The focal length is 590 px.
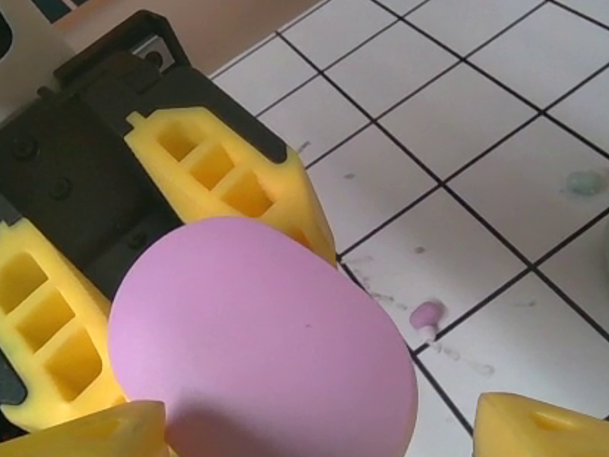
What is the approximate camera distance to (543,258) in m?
0.39

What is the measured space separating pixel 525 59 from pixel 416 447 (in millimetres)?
336

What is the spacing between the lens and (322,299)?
0.10 metres

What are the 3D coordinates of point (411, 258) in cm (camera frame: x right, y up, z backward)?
(7.9, -2.1, -42.8)

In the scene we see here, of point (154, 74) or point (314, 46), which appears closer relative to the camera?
point (154, 74)

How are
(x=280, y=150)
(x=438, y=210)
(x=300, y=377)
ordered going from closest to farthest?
(x=300, y=377)
(x=280, y=150)
(x=438, y=210)

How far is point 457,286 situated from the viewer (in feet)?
1.32

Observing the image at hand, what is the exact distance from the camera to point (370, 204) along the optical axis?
0.47 metres

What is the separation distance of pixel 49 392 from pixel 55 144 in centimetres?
6.9

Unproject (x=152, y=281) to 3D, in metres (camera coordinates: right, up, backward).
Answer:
(-0.027, -0.009, -0.103)

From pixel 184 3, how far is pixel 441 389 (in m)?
0.51

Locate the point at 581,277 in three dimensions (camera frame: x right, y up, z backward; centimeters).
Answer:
(17.9, -3.1, -37.5)

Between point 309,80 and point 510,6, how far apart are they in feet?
0.67

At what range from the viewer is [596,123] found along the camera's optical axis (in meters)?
0.43

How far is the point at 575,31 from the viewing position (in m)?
0.49

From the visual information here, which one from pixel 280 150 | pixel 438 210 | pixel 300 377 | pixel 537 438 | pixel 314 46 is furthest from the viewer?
pixel 314 46

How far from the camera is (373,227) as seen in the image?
456 mm

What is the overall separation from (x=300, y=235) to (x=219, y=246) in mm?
28

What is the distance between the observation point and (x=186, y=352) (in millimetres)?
99

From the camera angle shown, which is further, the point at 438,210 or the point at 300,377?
the point at 438,210

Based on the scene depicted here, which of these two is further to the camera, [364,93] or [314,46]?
[314,46]

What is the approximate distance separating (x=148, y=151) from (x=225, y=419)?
0.07 meters

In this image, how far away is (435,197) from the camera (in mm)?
451
